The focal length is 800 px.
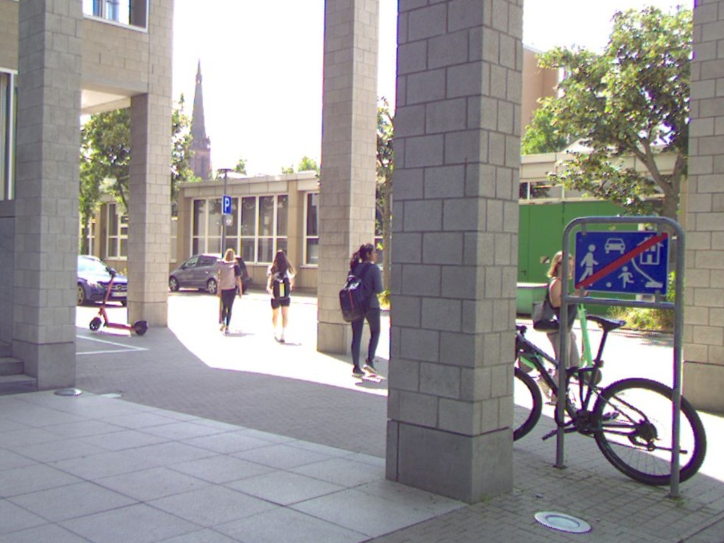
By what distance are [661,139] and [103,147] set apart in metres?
22.4

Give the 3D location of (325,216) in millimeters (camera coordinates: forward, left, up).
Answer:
(12945, 601, 851)

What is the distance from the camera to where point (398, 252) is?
5.40 metres

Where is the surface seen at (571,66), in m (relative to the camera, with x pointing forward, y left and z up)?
(23.76, -5.69, 5.53)

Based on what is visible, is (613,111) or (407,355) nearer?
(407,355)

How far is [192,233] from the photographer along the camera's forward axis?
3903 centimetres

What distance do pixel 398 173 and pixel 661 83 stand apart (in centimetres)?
1864

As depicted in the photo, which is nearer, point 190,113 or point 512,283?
point 512,283

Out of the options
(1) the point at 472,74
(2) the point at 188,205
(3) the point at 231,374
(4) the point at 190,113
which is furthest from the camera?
(2) the point at 188,205

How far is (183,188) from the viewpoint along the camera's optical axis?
38.7m

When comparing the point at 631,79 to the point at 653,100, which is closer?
the point at 631,79

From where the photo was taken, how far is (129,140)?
1621cm

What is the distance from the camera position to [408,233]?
5.36 metres

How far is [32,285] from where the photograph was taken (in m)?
8.51

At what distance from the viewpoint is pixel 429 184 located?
5.27 m

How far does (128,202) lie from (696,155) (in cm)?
1079

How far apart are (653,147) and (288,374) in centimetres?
1530

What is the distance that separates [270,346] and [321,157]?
3.13 m

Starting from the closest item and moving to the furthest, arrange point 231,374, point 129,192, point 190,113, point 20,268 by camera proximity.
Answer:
point 20,268
point 231,374
point 129,192
point 190,113

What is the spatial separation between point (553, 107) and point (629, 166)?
251 centimetres

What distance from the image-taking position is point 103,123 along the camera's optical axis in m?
33.4

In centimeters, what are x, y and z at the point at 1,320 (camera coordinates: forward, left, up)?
(898, 430, -57)

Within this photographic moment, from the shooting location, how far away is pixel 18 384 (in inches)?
323
